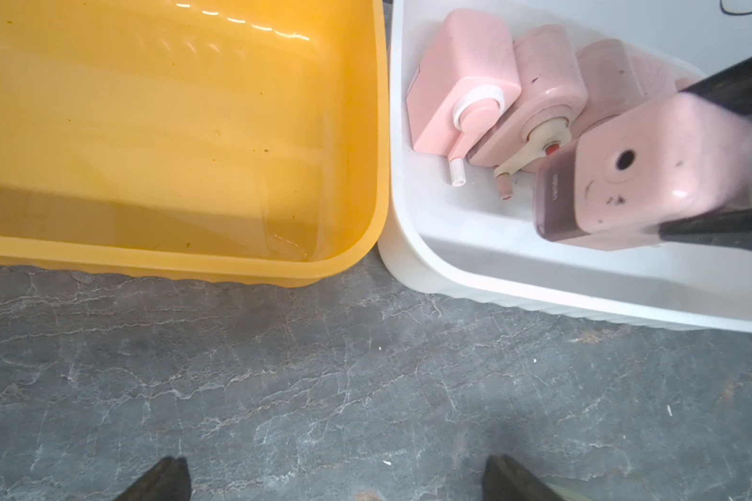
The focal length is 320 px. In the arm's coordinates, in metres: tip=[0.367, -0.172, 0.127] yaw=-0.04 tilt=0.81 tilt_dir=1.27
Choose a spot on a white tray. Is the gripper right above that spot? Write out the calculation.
White tray: at (462, 244)
Spot straight below the gripper: (286, 429)
Offset right in the image ≈ 0.145 m
Offset up in the image ≈ 0.135 m
Image right, in the arm's axes = (cos(yaw), sin(yaw)) = (cos(-0.04), sin(-0.04)) = (0.999, -0.040)
Image up, in the arm's axes = (-sin(yaw), cos(yaw)) = (0.040, 0.999)
Move = offset right × image right + offset up × image up = 0.145 × (0.999, -0.040) + 0.135 × (0.040, 0.999) = (0.150, 0.129) m
Target = tip + move = (0.367, -0.172) + (0.150, 0.129) = (0.517, -0.043) m
Length of the move = √(0.150² + 0.129²) = 0.198 m
Lined up (within 0.02 m)? 0.198 ≥ 0.02, so no
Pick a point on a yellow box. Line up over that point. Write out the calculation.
Yellow box: at (135, 137)
Spot straight below the gripper: (286, 429)
Offset right in the image ≈ -0.115 m
Offset up in the image ≈ 0.186 m
Image right, in the arm's axes = (cos(yaw), sin(yaw)) = (cos(-0.04), sin(-0.04)) = (0.999, -0.040)
Image up, in the arm's axes = (-sin(yaw), cos(yaw)) = (0.040, 0.999)
Move = offset right × image right + offset up × image up = -0.115 × (0.999, -0.040) + 0.186 × (0.040, 0.999) = (-0.107, 0.190) m
Target = tip + move = (0.367, -0.172) + (-0.107, 0.190) = (0.260, 0.018) m
Length of the move = √((-0.107)² + 0.190²) = 0.218 m
Already lined up (within 0.02 m)? 0.218 ≥ 0.02, so no
